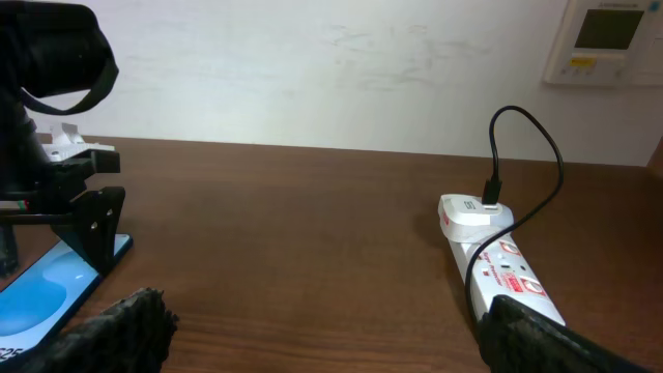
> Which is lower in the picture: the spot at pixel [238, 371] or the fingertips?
The spot at pixel [238, 371]
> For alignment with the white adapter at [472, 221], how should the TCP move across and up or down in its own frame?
Right: 14.7 cm, down: 10.5 cm
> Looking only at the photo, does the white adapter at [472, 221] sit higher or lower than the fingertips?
Higher
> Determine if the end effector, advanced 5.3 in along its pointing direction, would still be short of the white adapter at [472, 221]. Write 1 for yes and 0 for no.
1
